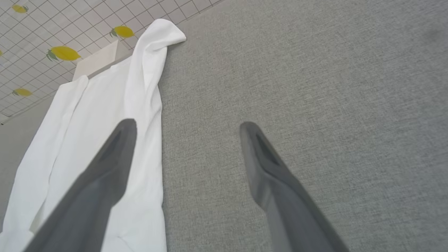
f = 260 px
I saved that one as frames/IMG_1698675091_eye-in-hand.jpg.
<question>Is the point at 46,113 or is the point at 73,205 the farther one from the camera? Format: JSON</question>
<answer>{"result": "point at 46,113"}</answer>
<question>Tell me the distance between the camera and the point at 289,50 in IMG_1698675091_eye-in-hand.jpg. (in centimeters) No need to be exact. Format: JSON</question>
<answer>{"result_cm": 25}</answer>
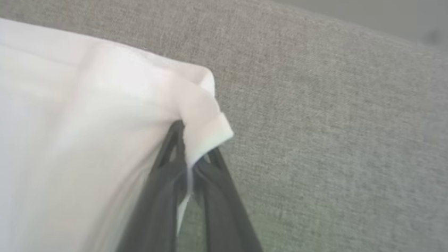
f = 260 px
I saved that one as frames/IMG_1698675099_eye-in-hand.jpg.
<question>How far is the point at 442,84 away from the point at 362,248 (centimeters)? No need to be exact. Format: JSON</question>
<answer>{"result_cm": 9}</answer>
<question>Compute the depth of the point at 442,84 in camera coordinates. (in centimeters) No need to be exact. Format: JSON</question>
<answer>{"result_cm": 14}</answer>
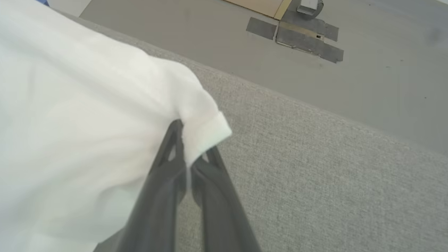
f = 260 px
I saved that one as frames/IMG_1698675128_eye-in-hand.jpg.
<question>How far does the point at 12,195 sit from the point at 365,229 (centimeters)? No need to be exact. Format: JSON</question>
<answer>{"result_cm": 21}</answer>
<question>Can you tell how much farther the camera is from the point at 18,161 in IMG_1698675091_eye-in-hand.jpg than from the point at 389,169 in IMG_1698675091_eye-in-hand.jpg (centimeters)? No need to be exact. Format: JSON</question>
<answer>{"result_cm": 19}</answer>
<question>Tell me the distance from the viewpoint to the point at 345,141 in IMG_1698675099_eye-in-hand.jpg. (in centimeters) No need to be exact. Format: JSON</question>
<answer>{"result_cm": 12}</answer>
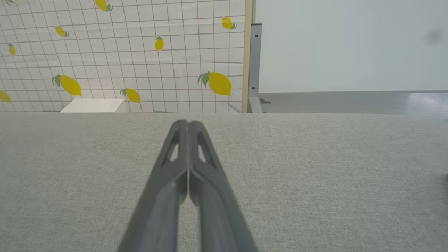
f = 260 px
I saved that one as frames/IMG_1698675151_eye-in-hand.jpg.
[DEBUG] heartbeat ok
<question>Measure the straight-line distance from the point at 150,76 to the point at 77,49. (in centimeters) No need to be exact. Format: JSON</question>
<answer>{"result_cm": 28}</answer>
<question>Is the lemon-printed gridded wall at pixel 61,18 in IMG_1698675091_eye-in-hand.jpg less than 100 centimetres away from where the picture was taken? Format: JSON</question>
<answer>{"result": true}</answer>
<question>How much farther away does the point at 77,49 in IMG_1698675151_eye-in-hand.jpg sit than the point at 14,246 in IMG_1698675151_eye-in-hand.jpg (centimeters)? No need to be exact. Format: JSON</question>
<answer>{"result_cm": 61}</answer>
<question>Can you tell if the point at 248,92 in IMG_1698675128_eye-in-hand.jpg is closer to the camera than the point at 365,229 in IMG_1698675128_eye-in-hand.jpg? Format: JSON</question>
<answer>{"result": false}</answer>
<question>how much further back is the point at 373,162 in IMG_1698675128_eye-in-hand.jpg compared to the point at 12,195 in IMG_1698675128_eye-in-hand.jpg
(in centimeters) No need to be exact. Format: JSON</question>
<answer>{"result_cm": 7}</answer>
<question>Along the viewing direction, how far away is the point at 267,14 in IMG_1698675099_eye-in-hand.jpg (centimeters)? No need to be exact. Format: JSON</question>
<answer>{"result_cm": 13}</answer>
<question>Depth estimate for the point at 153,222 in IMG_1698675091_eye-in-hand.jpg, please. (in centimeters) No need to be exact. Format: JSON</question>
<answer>{"result_cm": 22}</answer>
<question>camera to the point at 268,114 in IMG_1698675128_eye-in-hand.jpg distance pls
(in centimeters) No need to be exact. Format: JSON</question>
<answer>{"result_cm": 20}</answer>
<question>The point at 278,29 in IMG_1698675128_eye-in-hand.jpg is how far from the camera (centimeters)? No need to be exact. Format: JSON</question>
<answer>{"result_cm": 64}</answer>
